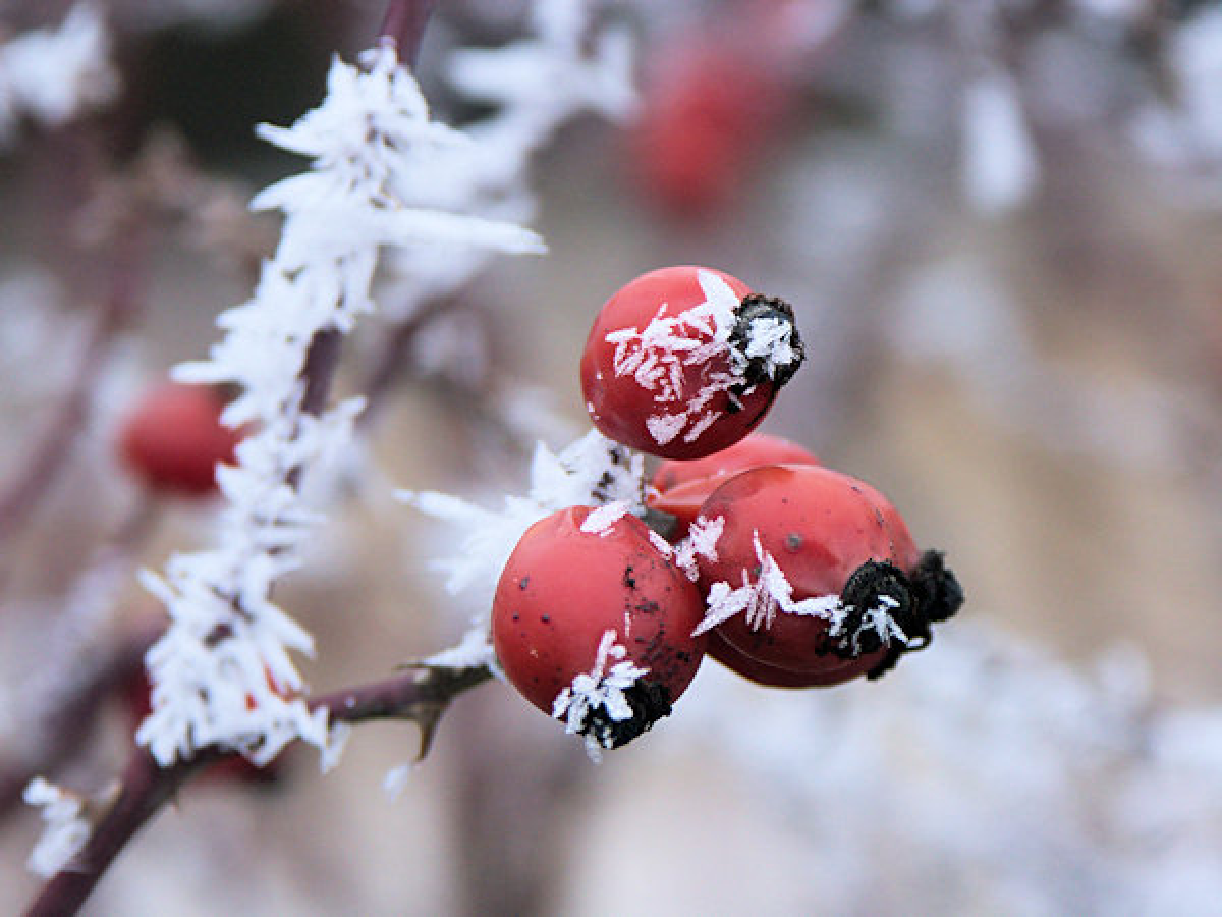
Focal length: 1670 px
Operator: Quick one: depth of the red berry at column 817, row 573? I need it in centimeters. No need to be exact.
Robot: Approximately 11 cm
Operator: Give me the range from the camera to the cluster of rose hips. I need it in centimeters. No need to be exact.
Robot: Approximately 11 cm
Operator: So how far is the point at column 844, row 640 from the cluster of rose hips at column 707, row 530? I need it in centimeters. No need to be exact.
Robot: Approximately 1 cm
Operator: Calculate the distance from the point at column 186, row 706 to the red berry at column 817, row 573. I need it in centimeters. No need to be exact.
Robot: Approximately 5 cm
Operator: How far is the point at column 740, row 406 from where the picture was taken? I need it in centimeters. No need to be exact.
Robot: Approximately 11 cm
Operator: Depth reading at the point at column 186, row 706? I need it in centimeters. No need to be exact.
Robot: Approximately 12 cm
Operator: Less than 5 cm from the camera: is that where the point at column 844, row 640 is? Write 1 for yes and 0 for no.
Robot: 0
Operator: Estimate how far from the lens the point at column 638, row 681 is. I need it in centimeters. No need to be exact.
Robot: Approximately 11 cm
